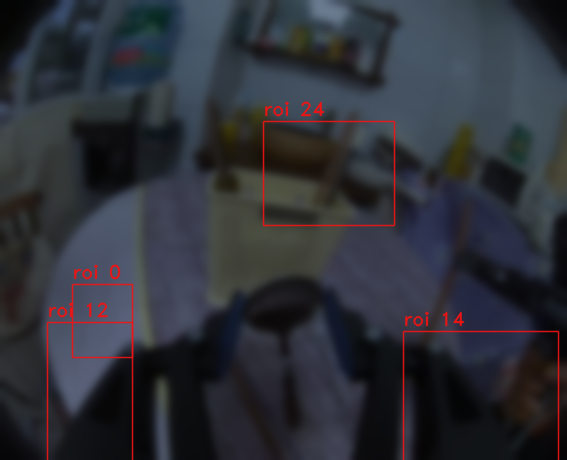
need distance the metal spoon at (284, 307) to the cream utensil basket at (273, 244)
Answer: 9.7 cm
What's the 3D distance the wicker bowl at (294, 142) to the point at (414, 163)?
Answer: 65.9 cm
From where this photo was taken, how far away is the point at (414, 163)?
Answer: 93.8 cm
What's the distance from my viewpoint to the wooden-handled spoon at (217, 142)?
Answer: 20.1 cm
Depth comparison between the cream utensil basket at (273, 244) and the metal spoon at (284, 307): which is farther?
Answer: The cream utensil basket
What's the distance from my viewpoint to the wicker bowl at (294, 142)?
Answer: 77.8 cm
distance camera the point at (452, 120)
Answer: 95.2 cm
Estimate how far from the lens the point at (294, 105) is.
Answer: 105.3 cm
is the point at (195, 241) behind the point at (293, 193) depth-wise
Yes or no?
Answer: Yes
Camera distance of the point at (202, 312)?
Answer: 24.2 cm
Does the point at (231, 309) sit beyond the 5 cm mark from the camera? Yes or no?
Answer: Yes
